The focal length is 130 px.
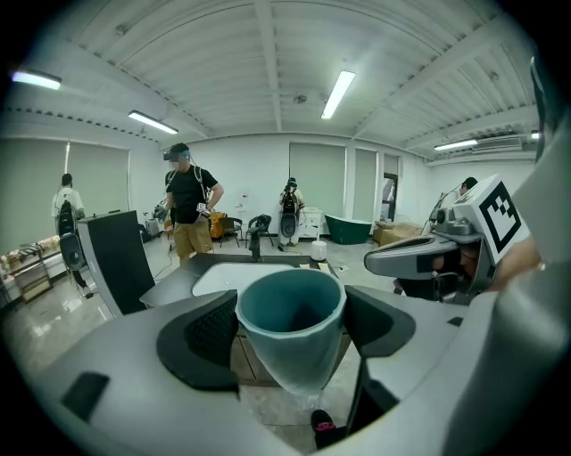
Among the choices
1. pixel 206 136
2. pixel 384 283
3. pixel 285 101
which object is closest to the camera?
pixel 384 283

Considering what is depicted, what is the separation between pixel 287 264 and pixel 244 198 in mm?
2745

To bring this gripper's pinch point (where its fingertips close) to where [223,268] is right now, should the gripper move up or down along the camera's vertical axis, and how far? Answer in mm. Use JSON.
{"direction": "down", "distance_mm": 172}

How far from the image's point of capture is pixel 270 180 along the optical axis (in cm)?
331.1

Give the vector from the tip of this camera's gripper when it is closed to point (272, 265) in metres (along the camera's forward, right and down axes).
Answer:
(0.580, -0.085, 0.161)

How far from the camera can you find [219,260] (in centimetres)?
72.4

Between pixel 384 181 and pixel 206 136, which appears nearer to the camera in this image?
pixel 206 136

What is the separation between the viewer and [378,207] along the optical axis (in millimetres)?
3510

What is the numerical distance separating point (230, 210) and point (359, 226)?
3.24 m

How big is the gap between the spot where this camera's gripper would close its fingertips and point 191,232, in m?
1.56

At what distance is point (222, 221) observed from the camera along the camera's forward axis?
2746 millimetres

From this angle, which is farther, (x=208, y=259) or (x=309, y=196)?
(x=309, y=196)

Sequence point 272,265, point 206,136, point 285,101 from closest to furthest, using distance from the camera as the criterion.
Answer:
point 272,265, point 285,101, point 206,136

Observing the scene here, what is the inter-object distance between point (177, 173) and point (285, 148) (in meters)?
2.74

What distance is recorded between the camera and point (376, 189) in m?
3.44

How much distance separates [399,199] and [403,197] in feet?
0.55

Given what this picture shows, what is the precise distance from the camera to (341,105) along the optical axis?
75.92 inches

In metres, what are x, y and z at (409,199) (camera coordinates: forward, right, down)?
(3.413, 3.971, -0.857)

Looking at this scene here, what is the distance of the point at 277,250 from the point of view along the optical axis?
2.74 meters

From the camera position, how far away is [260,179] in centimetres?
328.7

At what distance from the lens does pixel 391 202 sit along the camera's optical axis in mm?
3743

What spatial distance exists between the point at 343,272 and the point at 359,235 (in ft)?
4.90

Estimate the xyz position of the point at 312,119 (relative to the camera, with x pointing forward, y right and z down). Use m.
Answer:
(2.568, 0.582, -2.412)

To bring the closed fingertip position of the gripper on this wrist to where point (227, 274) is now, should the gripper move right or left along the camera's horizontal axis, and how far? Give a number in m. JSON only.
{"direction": "left", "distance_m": 0.300}

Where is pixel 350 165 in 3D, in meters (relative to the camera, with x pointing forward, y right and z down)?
(3.258, 1.701, -1.632)

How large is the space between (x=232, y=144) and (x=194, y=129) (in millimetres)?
1007

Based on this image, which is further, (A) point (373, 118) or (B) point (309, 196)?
(B) point (309, 196)
